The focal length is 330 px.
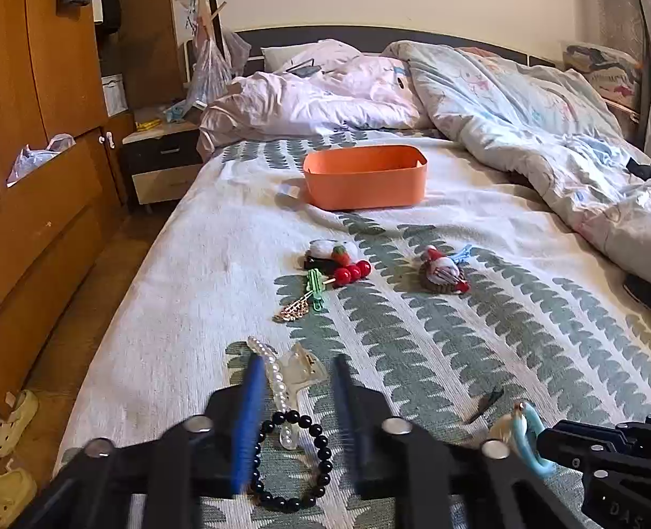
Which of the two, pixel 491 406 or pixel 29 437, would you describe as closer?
pixel 491 406

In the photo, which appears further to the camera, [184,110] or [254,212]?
[184,110]

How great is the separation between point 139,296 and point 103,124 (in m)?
1.331

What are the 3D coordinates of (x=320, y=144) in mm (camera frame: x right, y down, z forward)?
(-9, -331, 873)

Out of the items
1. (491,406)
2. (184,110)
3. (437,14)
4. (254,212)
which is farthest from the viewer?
(437,14)

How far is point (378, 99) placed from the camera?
999 mm

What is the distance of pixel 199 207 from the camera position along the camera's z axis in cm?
56.1

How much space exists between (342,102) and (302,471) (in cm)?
95.3

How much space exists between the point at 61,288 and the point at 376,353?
3.333 feet

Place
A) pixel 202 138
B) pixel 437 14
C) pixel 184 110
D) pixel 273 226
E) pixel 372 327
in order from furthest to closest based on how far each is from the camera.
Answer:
pixel 437 14, pixel 184 110, pixel 202 138, pixel 273 226, pixel 372 327

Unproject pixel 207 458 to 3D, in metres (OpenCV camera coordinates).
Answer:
(-0.026, 0.044, 0.063)

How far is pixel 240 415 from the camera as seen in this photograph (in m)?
0.080

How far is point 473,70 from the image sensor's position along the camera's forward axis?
1.039m

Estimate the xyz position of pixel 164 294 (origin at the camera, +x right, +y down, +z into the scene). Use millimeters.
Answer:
(-189, 34, 357)

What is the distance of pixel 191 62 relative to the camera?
4.603 feet

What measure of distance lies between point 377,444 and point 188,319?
28.8 centimetres

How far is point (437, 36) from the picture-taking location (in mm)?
1444

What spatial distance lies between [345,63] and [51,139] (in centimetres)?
111.7

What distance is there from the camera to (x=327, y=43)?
124.7 cm

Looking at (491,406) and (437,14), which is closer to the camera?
(491,406)

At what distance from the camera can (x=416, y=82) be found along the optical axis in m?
1.031

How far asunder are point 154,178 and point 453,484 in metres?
1.696

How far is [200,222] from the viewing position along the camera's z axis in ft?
1.651
